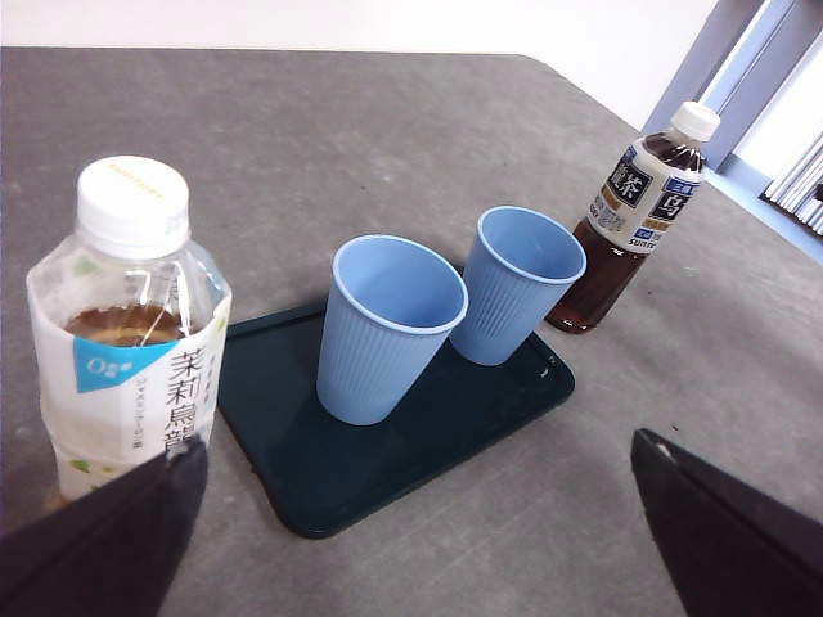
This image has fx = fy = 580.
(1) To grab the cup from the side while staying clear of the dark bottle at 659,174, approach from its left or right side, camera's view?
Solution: left
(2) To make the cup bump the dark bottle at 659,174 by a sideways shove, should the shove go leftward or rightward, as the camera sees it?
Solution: rightward
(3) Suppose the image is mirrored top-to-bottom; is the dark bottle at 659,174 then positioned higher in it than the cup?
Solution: no
